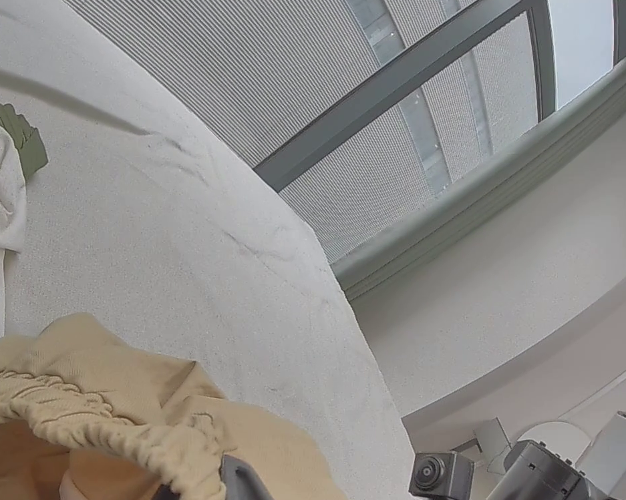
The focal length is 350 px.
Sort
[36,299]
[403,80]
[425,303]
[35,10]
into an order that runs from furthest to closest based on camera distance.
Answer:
1. [425,303]
2. [403,80]
3. [35,10]
4. [36,299]

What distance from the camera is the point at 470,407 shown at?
228.1 cm

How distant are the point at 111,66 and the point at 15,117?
0.497 meters

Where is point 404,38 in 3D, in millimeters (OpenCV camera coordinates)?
(435, -898, 1418)

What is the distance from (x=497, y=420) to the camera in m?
2.076

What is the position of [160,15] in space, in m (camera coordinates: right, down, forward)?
(-0.443, -0.792, 0.948)

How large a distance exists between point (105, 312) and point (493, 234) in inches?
89.65

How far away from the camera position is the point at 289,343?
1.974 ft

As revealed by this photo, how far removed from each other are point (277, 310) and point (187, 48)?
98.9 cm

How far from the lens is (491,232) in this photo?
7.002 feet

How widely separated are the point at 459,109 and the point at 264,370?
1680 mm

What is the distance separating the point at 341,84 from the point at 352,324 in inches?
38.84

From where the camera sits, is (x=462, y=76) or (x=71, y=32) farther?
(x=462, y=76)

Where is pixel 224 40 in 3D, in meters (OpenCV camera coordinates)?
(-0.273, -0.755, 1.116)

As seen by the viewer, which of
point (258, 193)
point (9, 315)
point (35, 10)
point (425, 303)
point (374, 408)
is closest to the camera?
point (9, 315)

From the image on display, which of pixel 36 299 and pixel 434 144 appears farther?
pixel 434 144

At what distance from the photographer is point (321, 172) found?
160.5cm

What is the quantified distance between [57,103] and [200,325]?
1.188 feet

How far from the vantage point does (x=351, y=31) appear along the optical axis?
51.21 inches

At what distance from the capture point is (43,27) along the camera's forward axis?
455mm

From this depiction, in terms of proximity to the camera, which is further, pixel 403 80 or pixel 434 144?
pixel 434 144

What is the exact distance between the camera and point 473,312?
79.03 inches

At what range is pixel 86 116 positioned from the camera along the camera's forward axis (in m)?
0.417
